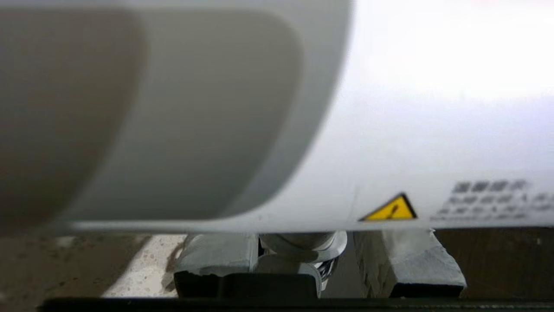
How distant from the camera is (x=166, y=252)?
213 mm

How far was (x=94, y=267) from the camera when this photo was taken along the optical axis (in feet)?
0.58

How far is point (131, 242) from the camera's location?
0.19m

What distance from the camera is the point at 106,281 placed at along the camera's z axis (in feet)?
0.60

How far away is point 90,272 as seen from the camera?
0.571ft

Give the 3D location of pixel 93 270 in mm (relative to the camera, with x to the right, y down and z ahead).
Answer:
(-118, 72, 175)

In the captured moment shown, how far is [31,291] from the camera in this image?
0.502ft

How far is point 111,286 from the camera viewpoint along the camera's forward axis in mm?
186

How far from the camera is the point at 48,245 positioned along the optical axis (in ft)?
0.51
